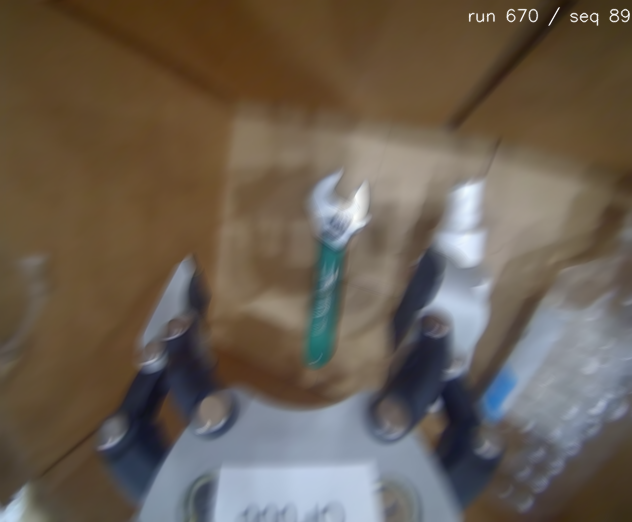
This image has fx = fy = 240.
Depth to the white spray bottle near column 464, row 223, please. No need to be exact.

13 cm

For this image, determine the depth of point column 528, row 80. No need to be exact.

7 cm

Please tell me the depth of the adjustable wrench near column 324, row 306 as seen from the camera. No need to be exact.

18 cm

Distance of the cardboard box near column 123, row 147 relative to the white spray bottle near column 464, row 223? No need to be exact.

18 cm

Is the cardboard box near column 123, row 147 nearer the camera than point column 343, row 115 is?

yes

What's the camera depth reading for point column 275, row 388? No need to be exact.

20 cm

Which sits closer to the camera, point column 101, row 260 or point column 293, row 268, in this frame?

point column 101, row 260

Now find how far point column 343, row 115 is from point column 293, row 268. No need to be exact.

11 cm

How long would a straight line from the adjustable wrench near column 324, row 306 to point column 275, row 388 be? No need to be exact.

9 cm

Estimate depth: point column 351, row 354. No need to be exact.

19 cm

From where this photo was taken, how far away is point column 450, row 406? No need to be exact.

7 cm

